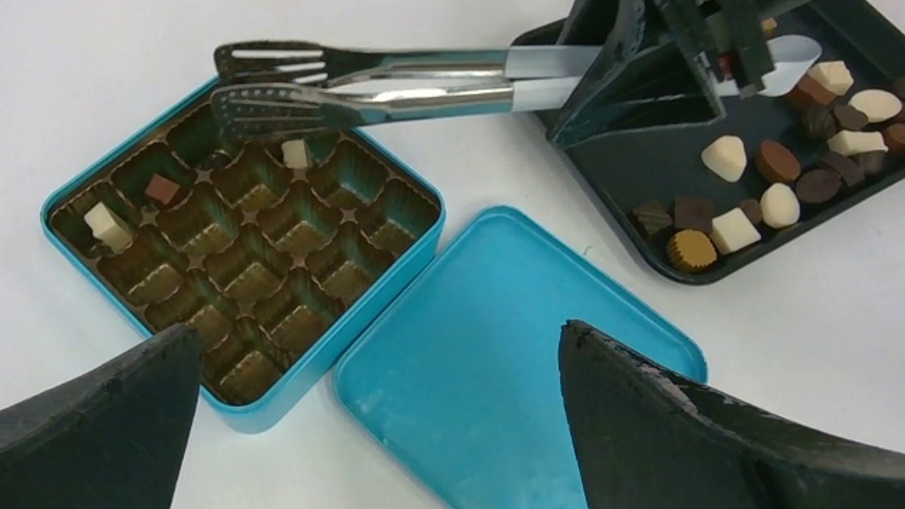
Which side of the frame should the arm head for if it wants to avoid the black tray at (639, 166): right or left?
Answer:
left
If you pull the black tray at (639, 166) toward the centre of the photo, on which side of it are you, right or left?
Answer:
left
